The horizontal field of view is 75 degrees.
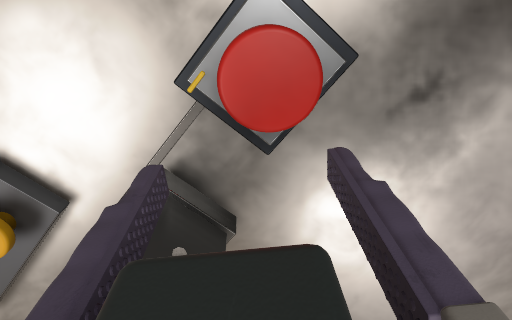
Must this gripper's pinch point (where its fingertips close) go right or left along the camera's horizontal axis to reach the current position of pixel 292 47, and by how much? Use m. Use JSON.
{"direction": "right", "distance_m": 0.027}

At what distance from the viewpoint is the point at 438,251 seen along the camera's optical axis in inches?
3.58

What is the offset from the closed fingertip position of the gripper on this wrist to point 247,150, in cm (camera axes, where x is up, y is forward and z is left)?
(1.6, 18.2, 0.4)

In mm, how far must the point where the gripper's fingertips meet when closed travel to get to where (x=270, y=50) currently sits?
81

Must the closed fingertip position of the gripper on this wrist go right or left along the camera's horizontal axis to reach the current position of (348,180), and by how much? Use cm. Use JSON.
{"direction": "right", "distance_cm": 4.1}

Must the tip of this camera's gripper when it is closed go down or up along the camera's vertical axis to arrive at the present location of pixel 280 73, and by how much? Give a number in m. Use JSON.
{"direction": "up", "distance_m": 0.059}

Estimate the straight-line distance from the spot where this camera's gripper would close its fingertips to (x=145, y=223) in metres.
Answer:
0.056

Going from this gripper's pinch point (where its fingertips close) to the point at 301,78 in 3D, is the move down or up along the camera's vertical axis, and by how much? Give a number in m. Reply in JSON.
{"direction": "up", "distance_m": 0.057}

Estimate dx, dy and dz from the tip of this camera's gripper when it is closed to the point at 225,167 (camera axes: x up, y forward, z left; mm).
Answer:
(-2, 189, 28)

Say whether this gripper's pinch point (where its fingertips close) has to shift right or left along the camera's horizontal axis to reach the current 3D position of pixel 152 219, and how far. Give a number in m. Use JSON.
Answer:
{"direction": "left", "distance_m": 0.039}

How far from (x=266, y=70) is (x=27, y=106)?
0.843ft

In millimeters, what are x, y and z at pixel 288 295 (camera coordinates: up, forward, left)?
(-17, 41, -4)

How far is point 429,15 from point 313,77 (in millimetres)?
171

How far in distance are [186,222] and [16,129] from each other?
0.643 feet

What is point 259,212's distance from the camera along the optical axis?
38.2cm

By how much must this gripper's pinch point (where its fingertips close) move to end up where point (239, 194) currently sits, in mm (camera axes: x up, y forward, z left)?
(-33, 203, 14)

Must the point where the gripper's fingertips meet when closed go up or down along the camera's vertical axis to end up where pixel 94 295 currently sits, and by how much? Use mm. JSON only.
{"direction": "down", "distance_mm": 31}

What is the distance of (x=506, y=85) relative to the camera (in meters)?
0.331

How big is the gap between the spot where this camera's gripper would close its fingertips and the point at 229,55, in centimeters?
7.8

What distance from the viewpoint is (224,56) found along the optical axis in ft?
0.671
